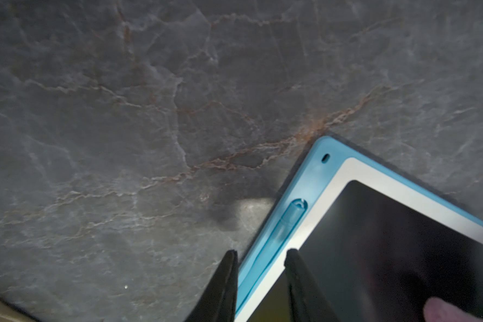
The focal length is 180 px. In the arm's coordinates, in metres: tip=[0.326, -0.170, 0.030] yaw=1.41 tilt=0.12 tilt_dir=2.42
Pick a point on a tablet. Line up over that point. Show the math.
Tablet: at (362, 215)
Spot straight below the gripper: (256, 245)
Error right in the image ≈ 0.056 m
Error up in the image ≈ 0.019 m
Image right, in the arm's axes = (cos(yaw), sin(yaw)) = (cos(1.41), sin(1.41)) = (0.160, 0.987)
Image up, in the arm's axes = (-sin(yaw), cos(yaw)) = (-0.987, 0.160)
Move = error right * image right + error up * image up = 0.056 * (0.160, 0.987) + 0.019 * (-0.987, 0.160) = (-0.010, 0.058) m
New position = tip + move = (0.326, -0.170) + (-0.010, 0.058) = (0.316, -0.112) m
Distance to move = sqrt((-0.010)^2 + 0.058^2) = 0.059 m
Lined up to begin with (within 0.02 m)? 0.059 >= 0.02, so no
